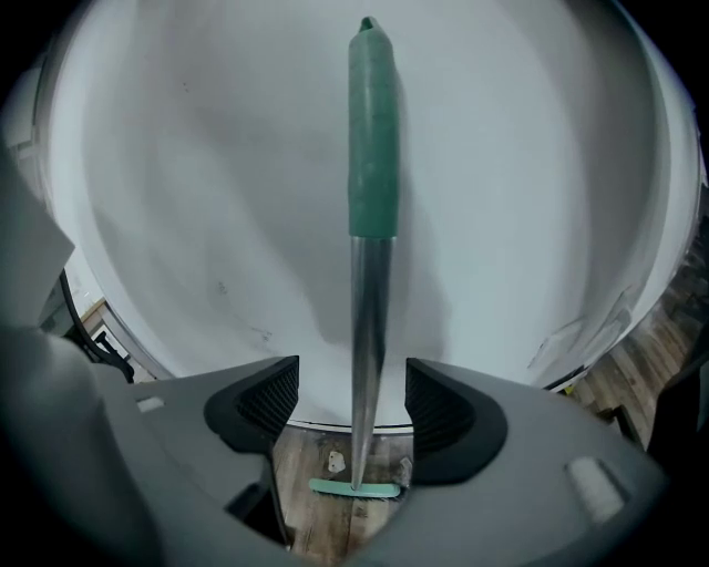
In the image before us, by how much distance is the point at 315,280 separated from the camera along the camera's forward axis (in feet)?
0.356

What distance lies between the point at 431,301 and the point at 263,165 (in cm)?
13.7

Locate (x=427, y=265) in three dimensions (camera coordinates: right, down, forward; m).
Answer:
(0.041, -0.008, 0.090)

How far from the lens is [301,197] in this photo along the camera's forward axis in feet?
0.301

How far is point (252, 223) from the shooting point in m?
0.102

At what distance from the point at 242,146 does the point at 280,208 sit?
0.186 ft

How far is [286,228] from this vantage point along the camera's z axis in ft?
0.327

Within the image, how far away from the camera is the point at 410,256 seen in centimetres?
9.0

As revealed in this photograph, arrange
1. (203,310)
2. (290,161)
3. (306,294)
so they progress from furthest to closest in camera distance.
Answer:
(203,310), (306,294), (290,161)

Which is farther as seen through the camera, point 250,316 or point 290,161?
point 250,316

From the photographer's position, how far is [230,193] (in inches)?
3.78

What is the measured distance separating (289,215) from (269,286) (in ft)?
0.176

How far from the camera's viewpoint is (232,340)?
0.480 ft

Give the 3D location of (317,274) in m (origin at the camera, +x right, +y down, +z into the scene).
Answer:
(-0.024, -0.003, 0.107)

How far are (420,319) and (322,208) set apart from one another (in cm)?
9.1

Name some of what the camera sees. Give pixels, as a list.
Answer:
- broom [370, 276]

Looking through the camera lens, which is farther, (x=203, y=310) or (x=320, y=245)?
(x=203, y=310)

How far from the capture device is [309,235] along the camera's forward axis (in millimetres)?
99
